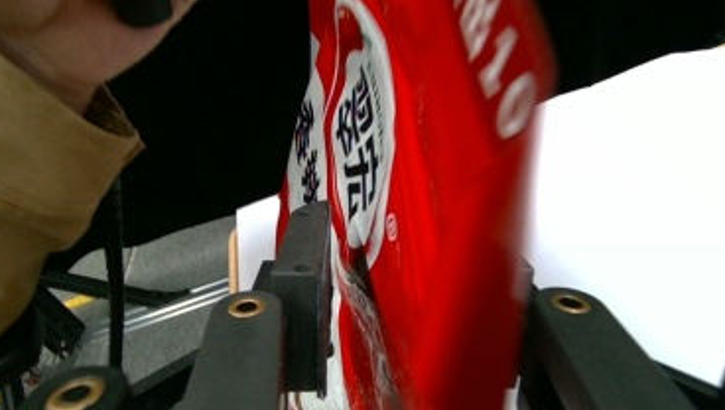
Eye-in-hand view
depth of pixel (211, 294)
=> About 125.2 cm
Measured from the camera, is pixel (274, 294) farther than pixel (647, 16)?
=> Nope
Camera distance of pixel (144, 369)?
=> About 110.6 cm
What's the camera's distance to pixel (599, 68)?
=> About 120.5 cm
